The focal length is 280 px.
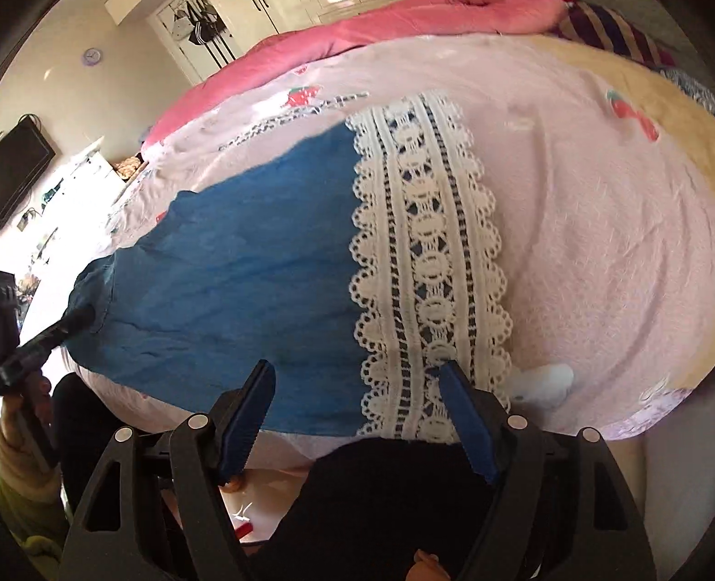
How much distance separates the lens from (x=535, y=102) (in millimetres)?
169

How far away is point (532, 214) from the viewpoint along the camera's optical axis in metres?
0.120

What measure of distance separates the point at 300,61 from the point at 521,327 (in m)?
0.786

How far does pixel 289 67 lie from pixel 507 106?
650 mm

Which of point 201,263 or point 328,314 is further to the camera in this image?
point 201,263

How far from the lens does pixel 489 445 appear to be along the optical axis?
0.064 metres

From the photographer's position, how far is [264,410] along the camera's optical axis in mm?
95

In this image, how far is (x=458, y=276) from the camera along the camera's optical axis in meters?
0.116

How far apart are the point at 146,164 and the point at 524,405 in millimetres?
1394

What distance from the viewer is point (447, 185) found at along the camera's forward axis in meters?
0.128

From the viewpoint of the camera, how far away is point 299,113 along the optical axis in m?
0.332

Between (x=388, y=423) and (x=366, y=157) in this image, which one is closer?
(x=388, y=423)

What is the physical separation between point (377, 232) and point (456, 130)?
0.079m

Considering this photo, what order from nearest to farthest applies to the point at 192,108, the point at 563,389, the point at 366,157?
1. the point at 563,389
2. the point at 366,157
3. the point at 192,108

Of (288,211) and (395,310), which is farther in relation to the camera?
(288,211)

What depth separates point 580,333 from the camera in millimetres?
99

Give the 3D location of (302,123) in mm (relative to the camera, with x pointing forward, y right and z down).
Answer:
(301, -69, -209)

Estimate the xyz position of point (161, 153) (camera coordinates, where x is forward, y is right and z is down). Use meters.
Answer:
(0.686, -0.657, -0.465)

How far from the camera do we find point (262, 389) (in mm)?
96

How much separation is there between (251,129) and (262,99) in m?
0.183

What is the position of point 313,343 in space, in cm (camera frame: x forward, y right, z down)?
(13.1, -2.1, 2.5)

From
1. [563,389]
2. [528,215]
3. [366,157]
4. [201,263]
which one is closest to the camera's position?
[563,389]

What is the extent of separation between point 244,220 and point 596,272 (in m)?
0.218
